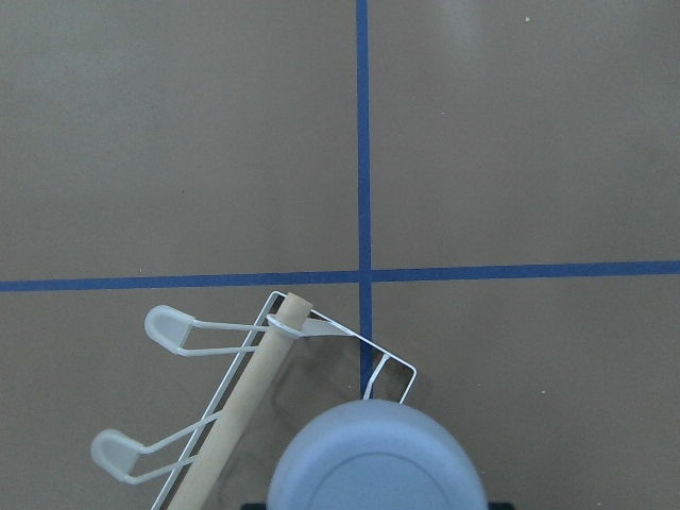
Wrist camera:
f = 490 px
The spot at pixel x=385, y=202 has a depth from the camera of 40.9 centimetres.
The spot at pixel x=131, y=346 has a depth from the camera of 43.0 centimetres.
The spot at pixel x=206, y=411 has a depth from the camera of 39.9 centimetres.
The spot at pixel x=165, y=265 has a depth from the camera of 43.7 centimetres.
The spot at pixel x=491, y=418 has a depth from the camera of 36.8 centimetres.
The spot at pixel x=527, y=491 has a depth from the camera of 35.5 centimetres.
